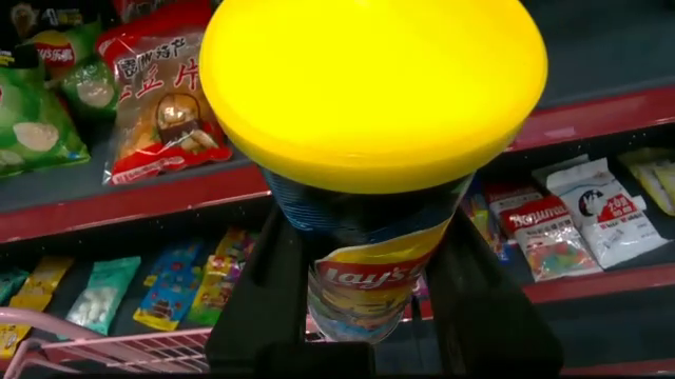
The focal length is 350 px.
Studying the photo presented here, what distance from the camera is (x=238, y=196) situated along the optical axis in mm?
433

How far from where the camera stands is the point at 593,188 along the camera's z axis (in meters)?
0.725

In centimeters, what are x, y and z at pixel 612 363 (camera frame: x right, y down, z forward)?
(72.3, 44.7, 89.8)

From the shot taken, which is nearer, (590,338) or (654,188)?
(654,188)

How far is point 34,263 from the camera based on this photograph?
1.009 m

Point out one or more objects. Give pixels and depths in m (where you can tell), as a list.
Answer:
- blue chips can [370,90]
- shelf [591,114]: 0.372 m

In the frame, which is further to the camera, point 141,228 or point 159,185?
point 141,228

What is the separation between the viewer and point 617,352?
913mm

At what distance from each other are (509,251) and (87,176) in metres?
0.778

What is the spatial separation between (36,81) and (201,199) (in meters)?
0.337

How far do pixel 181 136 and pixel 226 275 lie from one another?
469 mm

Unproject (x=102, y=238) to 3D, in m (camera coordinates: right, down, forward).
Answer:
(-0.671, 0.125, 0.965)

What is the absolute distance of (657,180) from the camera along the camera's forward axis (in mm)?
740

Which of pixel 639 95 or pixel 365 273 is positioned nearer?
pixel 365 273

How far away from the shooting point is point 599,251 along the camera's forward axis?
66.8 centimetres

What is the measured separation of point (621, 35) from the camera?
17.59 inches

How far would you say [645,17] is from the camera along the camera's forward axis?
0.466 meters

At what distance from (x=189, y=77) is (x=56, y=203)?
260 mm
